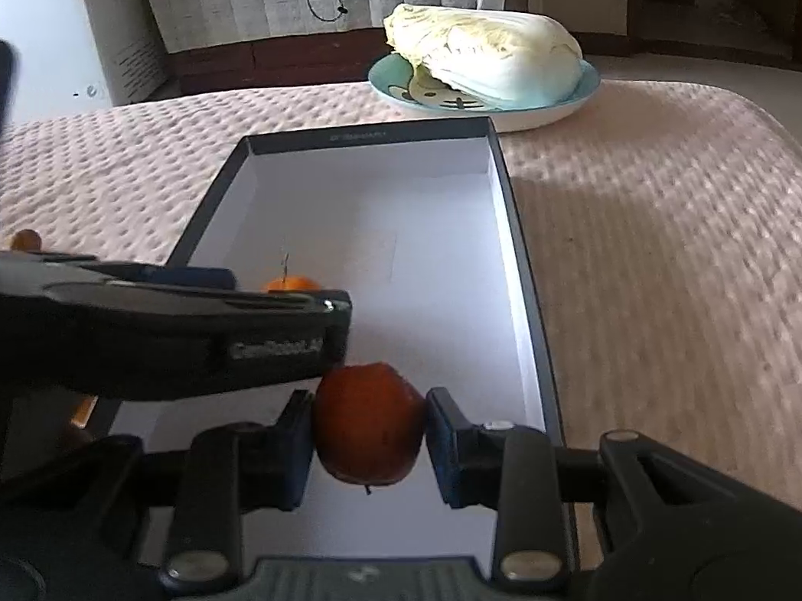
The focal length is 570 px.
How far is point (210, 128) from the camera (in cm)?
51.1
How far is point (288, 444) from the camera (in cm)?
9.5
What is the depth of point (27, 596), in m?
0.045
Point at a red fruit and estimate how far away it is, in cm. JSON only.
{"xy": [370, 432], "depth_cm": 11.4}
